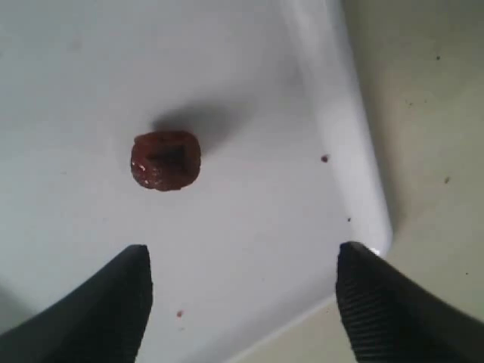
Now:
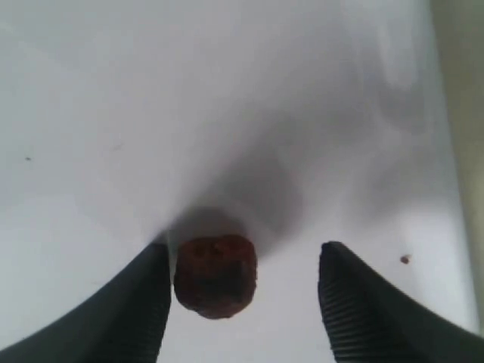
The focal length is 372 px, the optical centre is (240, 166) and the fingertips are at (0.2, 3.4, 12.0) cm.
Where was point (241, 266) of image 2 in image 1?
[184, 149]
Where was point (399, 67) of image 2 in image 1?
out of view
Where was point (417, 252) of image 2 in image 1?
[334, 151]
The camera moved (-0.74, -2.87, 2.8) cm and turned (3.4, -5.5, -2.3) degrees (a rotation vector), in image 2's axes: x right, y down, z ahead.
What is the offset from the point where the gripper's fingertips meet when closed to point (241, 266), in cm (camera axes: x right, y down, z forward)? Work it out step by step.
Match in image 1: (184, 149)
Lens distortion: small
Corrected for the turn = (184, 149) rotated by (-3.4, 5.5, 2.3) degrees = (220, 170)
Shift in y = 170 - 266 = -96 px
Pixels from centre = 170 - 166 = 4 px
Depth = (focal length * move down - pixels from centre * move ahead) / shift = (372 * (-2.87) - 4 * 2.8) / (-96) = (-1067.64 - 11.2) / (-96) = -1078.84 / (-96) = 11.2 cm
Right of the camera = (x - centre x) * depth / focal length = (241 - 240) * 11.2 / 372 = 0.0 cm
Down from the camera = (y - centre y) * depth / focal length = (266 - 166) * 11.2 / 372 = 3.0 cm
Offset = (right, down, depth) - fingertips = (0.0, 3.0, 11.2) - (0.2, 3.4, 12.0) = (-0.2, -0.4, -0.8) cm
Between the fingers? yes
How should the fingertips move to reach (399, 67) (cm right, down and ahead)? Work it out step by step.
Match in image 1: out of view, so can't triangulate
Depth by eye ~ 11.3 cm
Right of the camera = (x - centre x) * depth / focal length = (399 - 240) * 11.3 / 372 = 4.8 cm
Down from the camera = (y - centre y) * depth / focal length = (67 - 166) * 11.3 / 372 = -3.0 cm
Offset = (right, down, depth) - fingertips = (4.8, -3.0, 11.3) - (0.2, 3.4, 12.0) = (4.6, -6.4, -0.7) cm
Between the fingers? no
